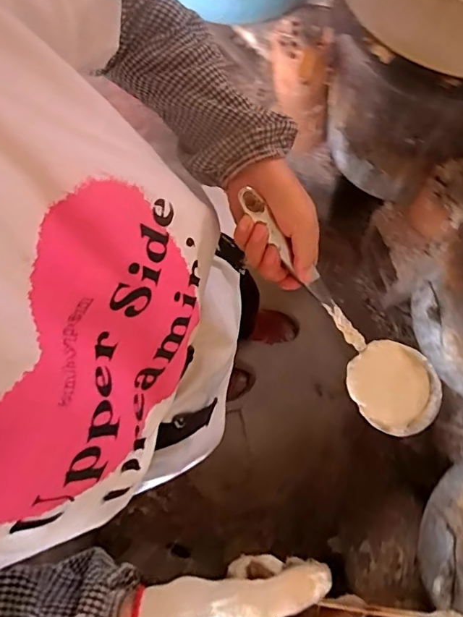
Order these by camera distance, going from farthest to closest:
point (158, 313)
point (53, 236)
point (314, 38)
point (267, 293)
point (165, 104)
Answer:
point (267, 293) > point (314, 38) > point (165, 104) > point (158, 313) > point (53, 236)

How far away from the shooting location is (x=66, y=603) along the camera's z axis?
1.359 feet

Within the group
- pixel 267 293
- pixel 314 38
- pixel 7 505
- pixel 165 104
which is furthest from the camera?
pixel 267 293

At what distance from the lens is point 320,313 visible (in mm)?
1401

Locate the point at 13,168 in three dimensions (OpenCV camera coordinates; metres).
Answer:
(-0.103, -0.070, 0.233)

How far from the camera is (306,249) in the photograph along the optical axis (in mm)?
390

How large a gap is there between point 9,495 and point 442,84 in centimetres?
58.0

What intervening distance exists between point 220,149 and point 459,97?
37.7 centimetres

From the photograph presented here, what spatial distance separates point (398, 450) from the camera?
4.202ft

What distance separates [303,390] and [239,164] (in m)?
1.120

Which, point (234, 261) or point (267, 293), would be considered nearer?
point (234, 261)

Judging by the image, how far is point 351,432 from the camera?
135.4cm

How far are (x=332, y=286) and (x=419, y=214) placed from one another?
0.571 meters

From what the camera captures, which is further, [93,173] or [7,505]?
[7,505]

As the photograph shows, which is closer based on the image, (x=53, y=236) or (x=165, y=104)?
(x=53, y=236)

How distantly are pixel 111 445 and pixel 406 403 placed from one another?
0.334 meters

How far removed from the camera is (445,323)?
743mm

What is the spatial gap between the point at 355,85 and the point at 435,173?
21.1cm

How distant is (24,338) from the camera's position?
254 millimetres

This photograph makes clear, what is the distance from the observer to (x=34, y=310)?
10.52 inches

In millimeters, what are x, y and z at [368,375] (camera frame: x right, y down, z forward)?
(158, 71, 540)

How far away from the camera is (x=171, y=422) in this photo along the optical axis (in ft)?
1.557

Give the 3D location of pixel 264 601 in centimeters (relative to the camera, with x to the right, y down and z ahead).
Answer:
(3.0, 20.6, 39.7)
